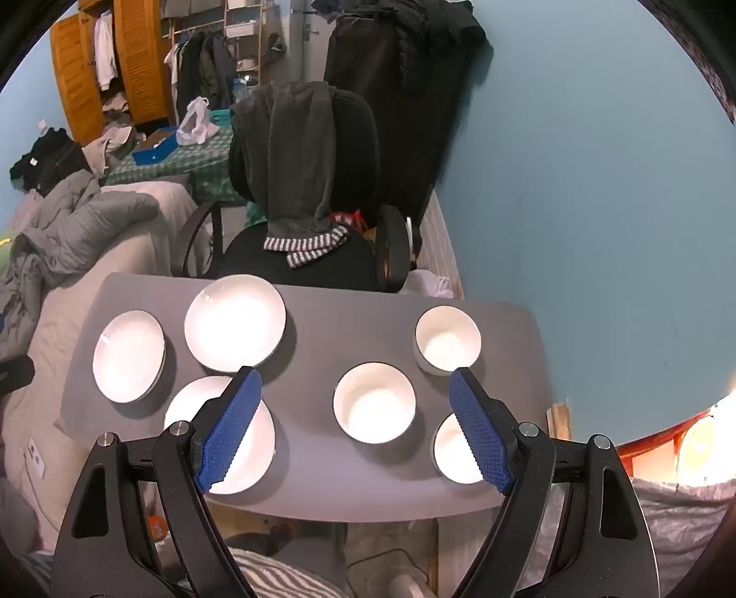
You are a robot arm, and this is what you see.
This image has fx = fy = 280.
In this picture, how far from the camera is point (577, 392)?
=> 36.5 centimeters
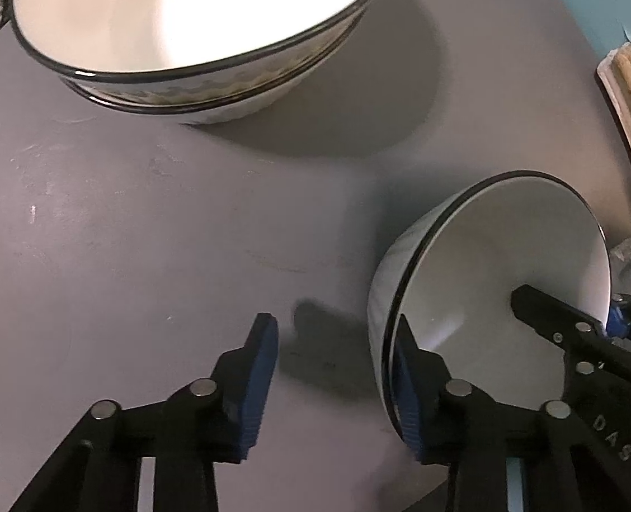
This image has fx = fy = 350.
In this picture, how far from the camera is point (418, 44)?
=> 14.6 centimeters
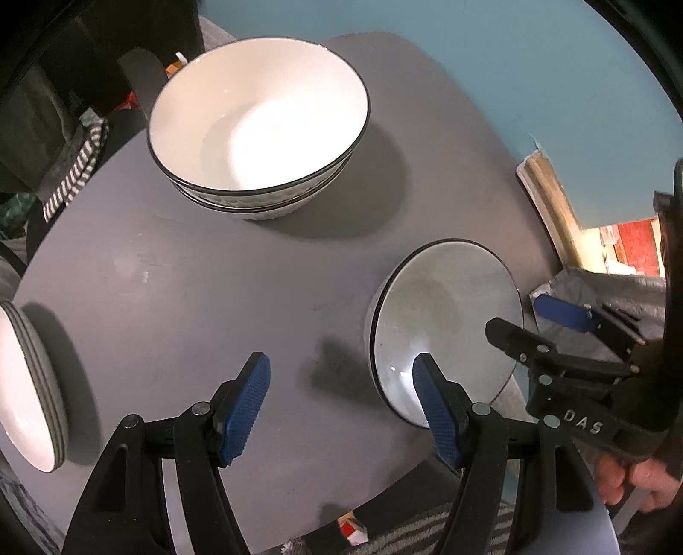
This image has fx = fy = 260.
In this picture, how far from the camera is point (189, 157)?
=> 12.4 centimeters
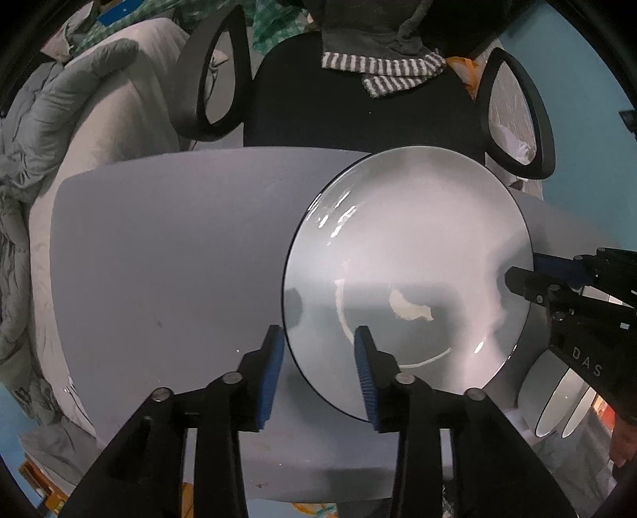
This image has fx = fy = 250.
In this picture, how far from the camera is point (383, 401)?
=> 7.0 centimeters
